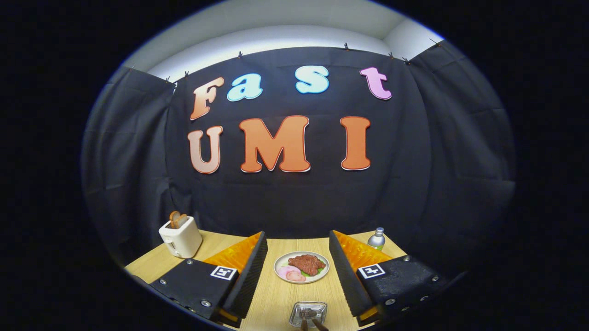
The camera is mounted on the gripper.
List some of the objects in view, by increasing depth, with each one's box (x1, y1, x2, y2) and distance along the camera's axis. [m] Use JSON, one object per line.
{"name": "seasoning bottle", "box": [367, 227, 385, 251], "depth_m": 0.374}
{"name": "pink sliced food", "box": [286, 271, 306, 282], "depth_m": 0.379}
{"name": "cooked meat steak", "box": [289, 254, 325, 276], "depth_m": 0.429}
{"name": "white plate", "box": [274, 251, 329, 284], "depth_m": 0.473}
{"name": "pink letter", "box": [359, 67, 392, 100], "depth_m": 0.626}
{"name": "blue letter", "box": [295, 66, 329, 94], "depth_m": 0.657}
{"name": "blue letter", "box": [227, 73, 263, 102], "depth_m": 0.698}
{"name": "orange letter", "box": [239, 115, 311, 172], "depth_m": 0.699}
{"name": "orange letter", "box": [341, 116, 370, 171], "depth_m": 0.707}
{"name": "orange letter", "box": [190, 77, 224, 120], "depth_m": 0.728}
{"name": "orange letter", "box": [187, 126, 223, 174], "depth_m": 0.754}

